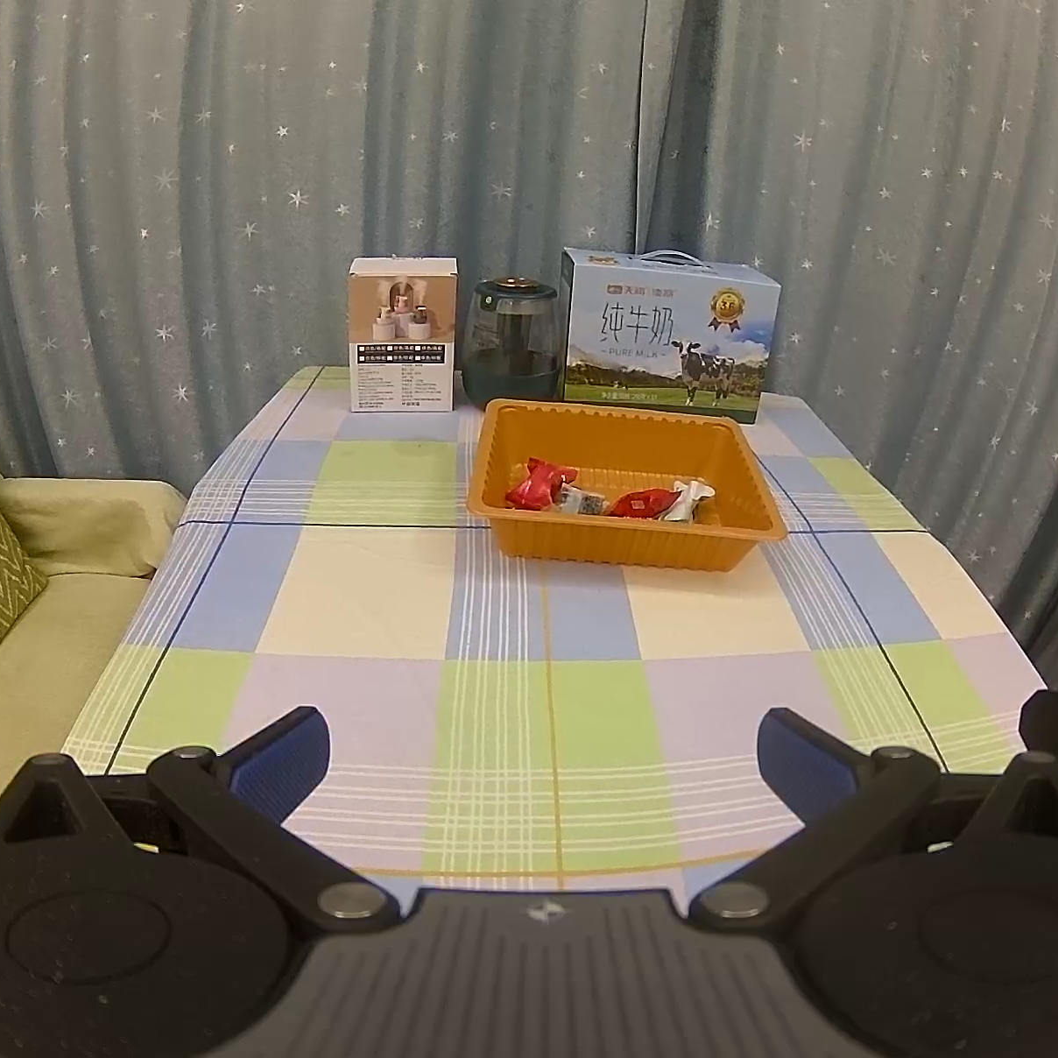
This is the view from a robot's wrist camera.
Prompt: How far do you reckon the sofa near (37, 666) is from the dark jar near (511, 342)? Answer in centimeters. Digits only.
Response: 87.4

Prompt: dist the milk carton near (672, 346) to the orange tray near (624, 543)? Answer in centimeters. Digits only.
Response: 36.8

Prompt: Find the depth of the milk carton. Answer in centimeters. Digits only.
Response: 80.4

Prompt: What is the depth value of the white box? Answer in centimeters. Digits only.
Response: 77.4

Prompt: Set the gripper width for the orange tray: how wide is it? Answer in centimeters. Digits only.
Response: 27.6

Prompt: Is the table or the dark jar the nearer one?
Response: table

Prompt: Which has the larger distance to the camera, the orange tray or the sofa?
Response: sofa

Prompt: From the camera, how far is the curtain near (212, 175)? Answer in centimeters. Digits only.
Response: 79.8

